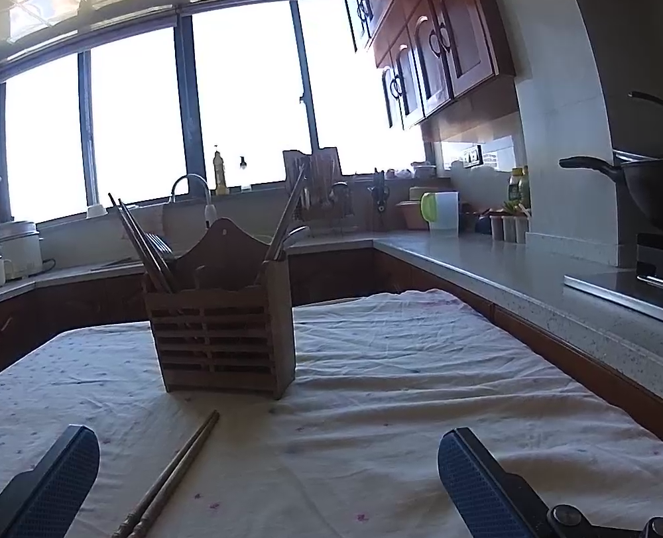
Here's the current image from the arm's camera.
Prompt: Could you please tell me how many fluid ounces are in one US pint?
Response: 16 fluid ounces

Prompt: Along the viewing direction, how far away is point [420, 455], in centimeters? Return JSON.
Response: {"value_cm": 27.9}

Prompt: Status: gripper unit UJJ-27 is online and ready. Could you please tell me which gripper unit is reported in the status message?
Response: The status message reports gripper unit UJJ-27.

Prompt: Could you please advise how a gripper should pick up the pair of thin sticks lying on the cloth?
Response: Gently, across their middle

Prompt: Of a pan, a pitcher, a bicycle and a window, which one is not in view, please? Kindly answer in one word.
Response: Bicycle

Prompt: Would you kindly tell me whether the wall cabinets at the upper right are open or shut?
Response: The wall cabinet doors are shut.

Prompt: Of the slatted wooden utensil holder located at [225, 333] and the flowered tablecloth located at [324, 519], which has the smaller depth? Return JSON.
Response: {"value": "flowered tablecloth"}

